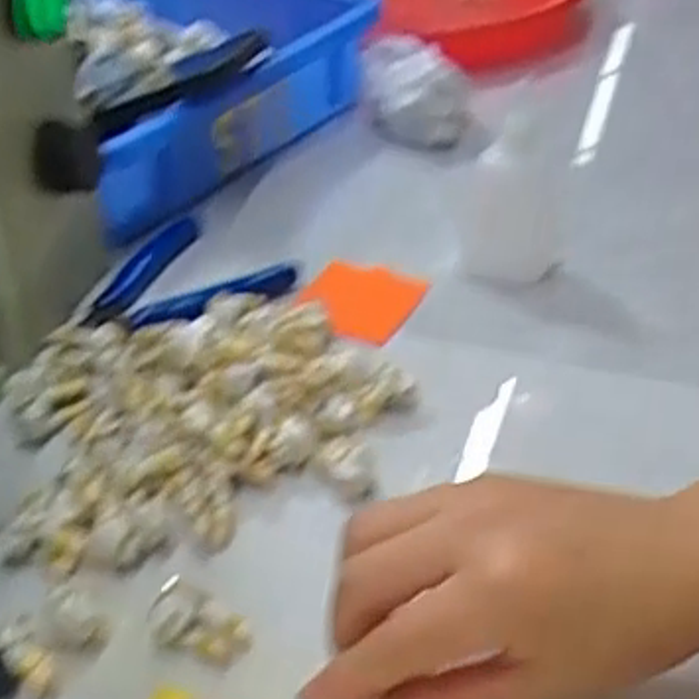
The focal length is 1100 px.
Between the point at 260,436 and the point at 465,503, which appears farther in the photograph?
the point at 260,436

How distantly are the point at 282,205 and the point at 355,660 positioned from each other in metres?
0.415

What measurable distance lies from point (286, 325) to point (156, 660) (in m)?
0.181

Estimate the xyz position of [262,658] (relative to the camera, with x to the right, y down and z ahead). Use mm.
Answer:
(-30, 105, 363)

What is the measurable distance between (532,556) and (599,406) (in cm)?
20.2

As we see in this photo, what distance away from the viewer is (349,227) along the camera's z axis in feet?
2.276

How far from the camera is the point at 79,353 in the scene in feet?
1.622

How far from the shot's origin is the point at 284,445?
0.439 m

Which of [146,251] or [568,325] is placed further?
[146,251]

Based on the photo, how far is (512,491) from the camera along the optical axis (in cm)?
32.3

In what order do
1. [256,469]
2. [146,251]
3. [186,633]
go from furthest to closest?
[146,251]
[256,469]
[186,633]

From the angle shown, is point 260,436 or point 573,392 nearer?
point 260,436

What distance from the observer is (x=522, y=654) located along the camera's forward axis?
0.302 m

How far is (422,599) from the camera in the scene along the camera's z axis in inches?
12.11

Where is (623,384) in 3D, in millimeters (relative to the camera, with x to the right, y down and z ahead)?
(123, 17, 499)

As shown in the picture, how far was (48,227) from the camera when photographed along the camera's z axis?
19.52 inches

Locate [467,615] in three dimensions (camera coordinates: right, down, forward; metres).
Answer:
(0.033, 0.075, 0.301)

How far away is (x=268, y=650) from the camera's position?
36.5 centimetres

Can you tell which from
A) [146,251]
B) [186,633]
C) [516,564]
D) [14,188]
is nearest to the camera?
[516,564]

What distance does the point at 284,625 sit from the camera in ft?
1.234

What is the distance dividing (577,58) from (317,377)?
0.448 m

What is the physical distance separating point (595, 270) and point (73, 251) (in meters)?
0.260

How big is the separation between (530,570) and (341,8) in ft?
1.649
